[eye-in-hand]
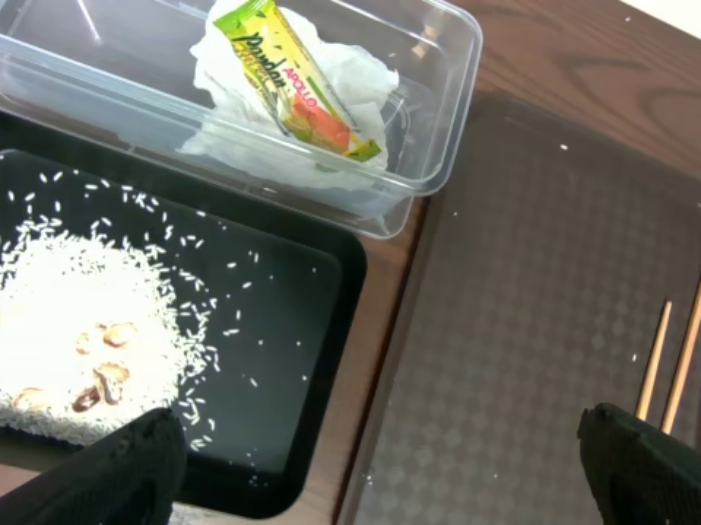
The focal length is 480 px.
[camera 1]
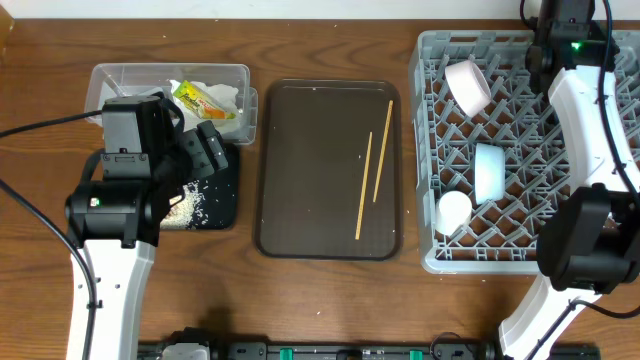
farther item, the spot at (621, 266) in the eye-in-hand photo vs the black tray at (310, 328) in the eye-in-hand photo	spot at (621, 266) in the eye-in-hand photo
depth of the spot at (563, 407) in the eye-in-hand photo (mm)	368
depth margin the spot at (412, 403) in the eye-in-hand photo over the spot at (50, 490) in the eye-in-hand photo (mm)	282
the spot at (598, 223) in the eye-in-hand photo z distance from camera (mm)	409
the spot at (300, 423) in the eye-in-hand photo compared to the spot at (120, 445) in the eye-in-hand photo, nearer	spot at (120, 445) in the eye-in-hand photo
